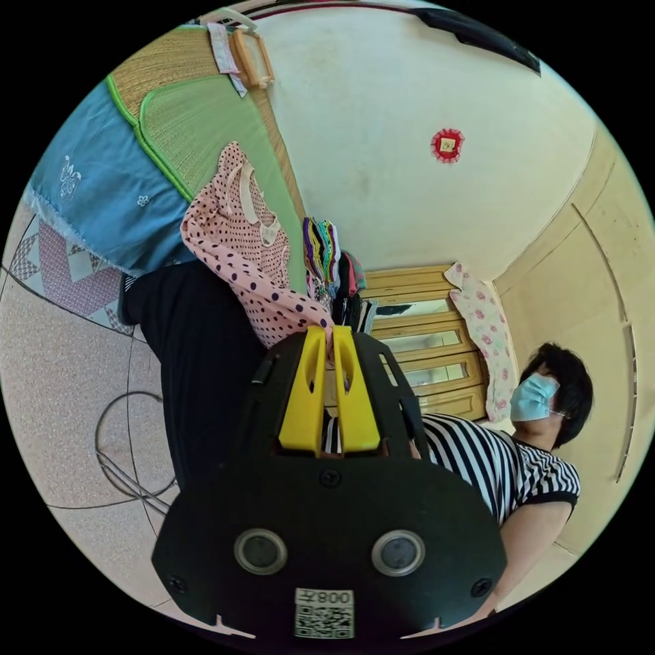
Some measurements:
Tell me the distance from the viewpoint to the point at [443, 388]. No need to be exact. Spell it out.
two hundred ten centimetres

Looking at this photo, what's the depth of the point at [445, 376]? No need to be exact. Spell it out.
two hundred sixteen centimetres

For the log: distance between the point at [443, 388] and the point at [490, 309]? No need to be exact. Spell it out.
one hundred thirty-six centimetres

